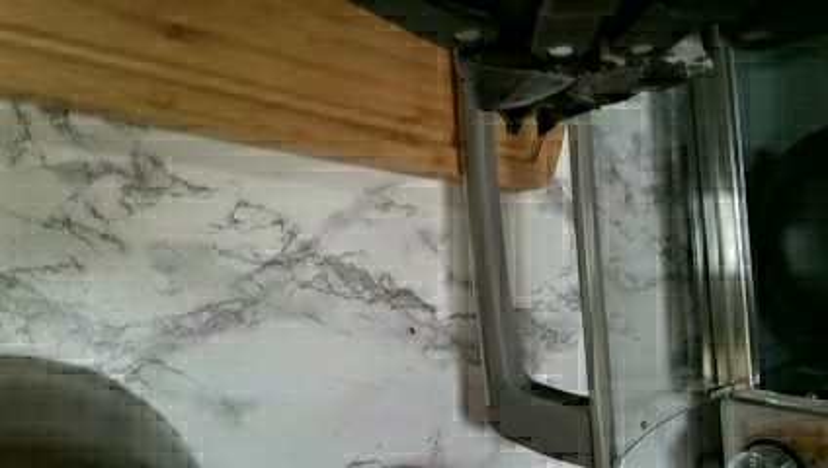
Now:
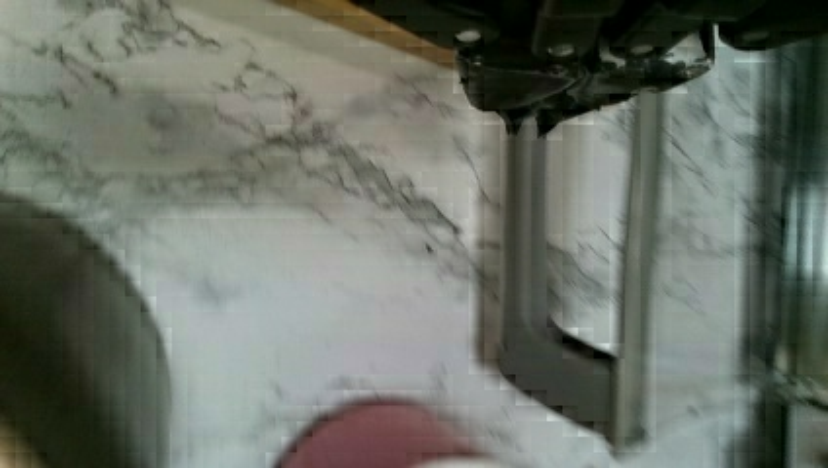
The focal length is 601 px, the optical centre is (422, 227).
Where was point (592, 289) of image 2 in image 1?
[549, 337]
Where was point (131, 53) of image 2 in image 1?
[133, 211]
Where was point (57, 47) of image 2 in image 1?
[64, 218]
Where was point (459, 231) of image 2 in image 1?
[435, 309]
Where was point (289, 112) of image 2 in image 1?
[279, 236]
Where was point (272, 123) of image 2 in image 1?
[265, 249]
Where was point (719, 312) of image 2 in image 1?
[651, 336]
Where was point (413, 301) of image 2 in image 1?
[404, 380]
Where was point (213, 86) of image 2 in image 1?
[210, 227]
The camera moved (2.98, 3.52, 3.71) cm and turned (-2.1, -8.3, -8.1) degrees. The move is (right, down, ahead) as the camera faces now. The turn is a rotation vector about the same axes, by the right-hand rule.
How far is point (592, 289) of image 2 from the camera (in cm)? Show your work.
Same point in image 1: (549, 337)
Lens distortion: small
Without the rotation = (549, 337) rotated by (2.1, 8.3, 8.1) degrees = (626, 342)
Shift in y = 342 − 289 = 53 px
Pixels from centre = 342 − 227 = 115 px
Depth = (focal length × move down − pixels from centre × move ahead) ÷ shift = (601 × 3.52 − 115 × 3.71) ÷ 53 = (2115.52 − 426.65) ÷ 53 = 1688.87 ÷ 53 = 31.9 cm
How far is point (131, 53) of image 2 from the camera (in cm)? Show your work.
Same point in image 1: (133, 211)
Lens distortion: small
Without the rotation = (133, 211) rotated by (2.1, 8.3, 8.1) degrees = (239, 158)
Shift in x = 239 − 131 = 108 px
Pixels from centre = 239 − 422 = -183 px
Depth = (focal length × move right − pixels from centre × move ahead) ÷ shift = (601 × 2.98 − (-183) × 3.71) ÷ 108 = (1790.98 − (-678.93)) ÷ 108 = 2469.91 ÷ 108 = 22.9 cm
